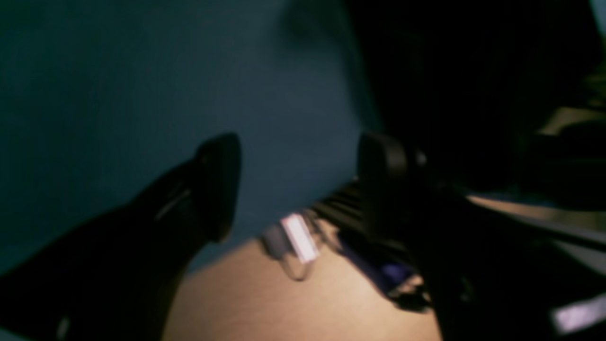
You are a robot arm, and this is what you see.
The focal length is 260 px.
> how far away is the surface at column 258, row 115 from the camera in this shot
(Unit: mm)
148 millimetres
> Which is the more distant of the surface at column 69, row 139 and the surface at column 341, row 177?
the surface at column 341, row 177
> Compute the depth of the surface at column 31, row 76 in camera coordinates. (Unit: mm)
110 millimetres
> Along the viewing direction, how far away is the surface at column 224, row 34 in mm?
136 millimetres
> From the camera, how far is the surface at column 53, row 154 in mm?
116 millimetres
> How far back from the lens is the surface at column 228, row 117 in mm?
142 millimetres
